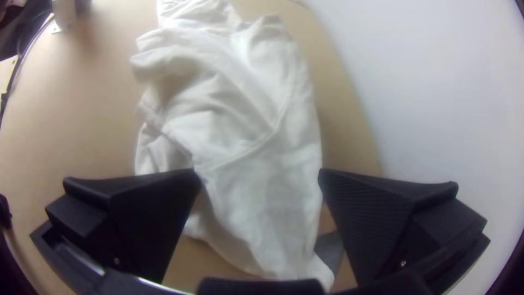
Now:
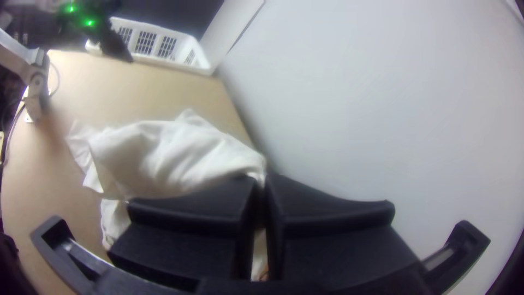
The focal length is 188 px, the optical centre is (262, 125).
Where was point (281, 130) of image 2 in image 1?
[376, 76]
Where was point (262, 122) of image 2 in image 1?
[353, 64]
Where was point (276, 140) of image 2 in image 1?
[368, 87]
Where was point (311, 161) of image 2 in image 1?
[406, 119]
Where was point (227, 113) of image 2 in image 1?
[325, 44]
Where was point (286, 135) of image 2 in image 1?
[381, 84]
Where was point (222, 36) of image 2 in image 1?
out of view
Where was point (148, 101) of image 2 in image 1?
[234, 9]
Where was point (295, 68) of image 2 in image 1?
[395, 13]
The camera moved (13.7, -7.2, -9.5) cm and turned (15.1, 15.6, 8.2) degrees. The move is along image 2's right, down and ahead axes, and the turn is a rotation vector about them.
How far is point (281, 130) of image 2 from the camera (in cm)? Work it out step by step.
In image 1: (376, 76)
Lens distortion: too large to triangulate
Depth ~ 77.0 cm
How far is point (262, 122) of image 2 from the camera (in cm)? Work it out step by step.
In image 1: (353, 64)
Lens distortion: too large to triangulate
Depth ~ 85.1 cm
